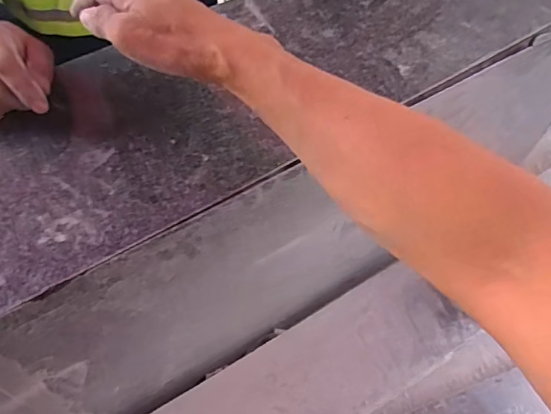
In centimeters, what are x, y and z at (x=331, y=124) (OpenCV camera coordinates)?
(3.5, -5.1, 30.6)

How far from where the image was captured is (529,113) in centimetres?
67.0

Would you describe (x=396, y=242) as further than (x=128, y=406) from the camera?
No

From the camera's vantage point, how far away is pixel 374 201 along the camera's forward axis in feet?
0.963

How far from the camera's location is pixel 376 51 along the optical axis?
0.497m

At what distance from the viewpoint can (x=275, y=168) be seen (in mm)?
411

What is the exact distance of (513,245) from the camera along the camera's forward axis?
24.2cm

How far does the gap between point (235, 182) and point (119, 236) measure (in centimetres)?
10.0

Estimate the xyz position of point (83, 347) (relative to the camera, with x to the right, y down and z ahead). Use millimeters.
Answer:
(-172, 126, 431)

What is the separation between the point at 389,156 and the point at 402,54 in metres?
0.252

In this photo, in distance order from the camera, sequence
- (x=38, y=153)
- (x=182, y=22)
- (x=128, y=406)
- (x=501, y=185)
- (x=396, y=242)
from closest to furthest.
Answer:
(x=501, y=185)
(x=396, y=242)
(x=182, y=22)
(x=38, y=153)
(x=128, y=406)

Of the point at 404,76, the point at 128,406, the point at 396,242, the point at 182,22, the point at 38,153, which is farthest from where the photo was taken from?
the point at 128,406

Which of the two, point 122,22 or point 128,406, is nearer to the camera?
point 122,22

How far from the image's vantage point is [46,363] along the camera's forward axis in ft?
1.375

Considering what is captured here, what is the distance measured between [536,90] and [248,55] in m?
0.442

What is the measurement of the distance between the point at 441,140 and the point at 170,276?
0.258 meters

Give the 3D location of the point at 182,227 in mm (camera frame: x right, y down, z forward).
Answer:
(-73, 17, 384)

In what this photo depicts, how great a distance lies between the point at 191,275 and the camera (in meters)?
0.445

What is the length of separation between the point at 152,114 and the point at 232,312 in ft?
0.829

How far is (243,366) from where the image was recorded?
25.48 inches

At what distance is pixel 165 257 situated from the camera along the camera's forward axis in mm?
399

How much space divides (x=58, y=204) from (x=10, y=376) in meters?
0.152

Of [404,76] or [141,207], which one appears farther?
[404,76]
